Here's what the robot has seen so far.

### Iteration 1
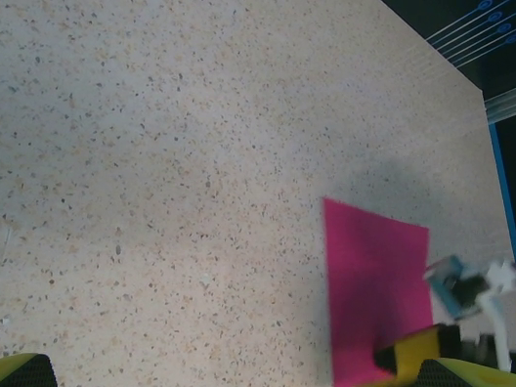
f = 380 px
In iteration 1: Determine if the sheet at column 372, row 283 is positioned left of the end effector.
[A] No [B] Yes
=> A

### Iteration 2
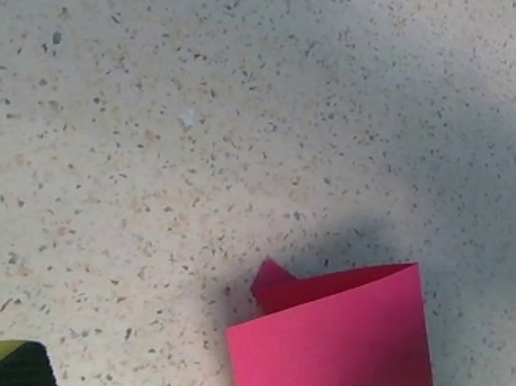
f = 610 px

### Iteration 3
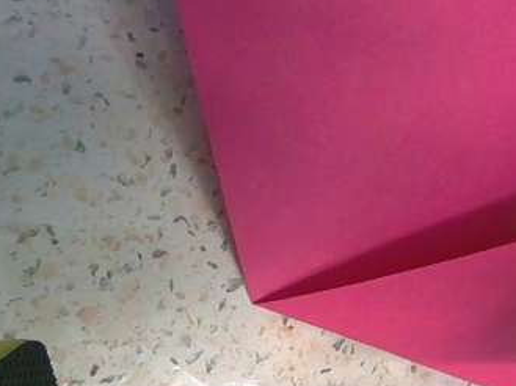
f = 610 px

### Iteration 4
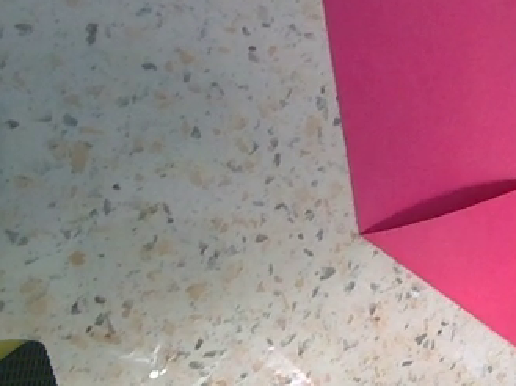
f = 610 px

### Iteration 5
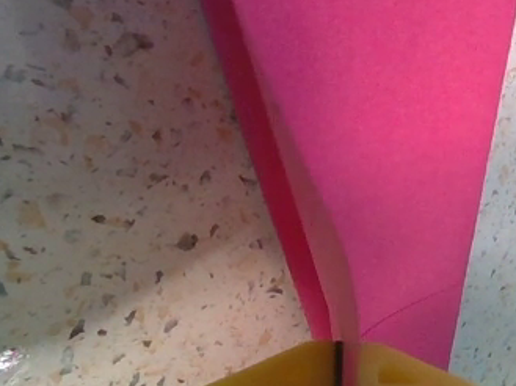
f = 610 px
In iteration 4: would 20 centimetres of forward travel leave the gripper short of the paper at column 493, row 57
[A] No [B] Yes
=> A
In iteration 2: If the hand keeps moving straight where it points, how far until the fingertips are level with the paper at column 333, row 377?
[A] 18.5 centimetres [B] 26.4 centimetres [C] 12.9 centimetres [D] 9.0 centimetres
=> C
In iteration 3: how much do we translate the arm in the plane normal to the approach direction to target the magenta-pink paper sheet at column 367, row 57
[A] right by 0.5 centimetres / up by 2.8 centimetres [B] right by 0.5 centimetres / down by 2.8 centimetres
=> A
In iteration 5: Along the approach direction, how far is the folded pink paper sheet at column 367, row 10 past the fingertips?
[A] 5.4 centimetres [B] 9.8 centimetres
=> A
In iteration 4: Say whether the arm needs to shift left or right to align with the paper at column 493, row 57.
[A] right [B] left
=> A
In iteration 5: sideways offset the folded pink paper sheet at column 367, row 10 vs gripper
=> right by 0.4 centimetres
